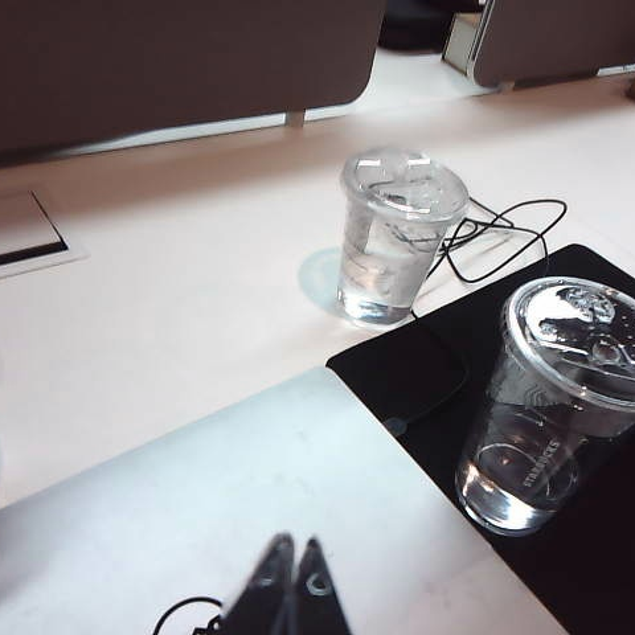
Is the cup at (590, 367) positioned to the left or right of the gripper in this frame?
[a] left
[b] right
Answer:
b
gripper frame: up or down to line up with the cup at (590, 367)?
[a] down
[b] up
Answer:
a
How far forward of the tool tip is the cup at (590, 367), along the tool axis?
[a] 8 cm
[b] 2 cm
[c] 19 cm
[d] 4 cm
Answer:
c
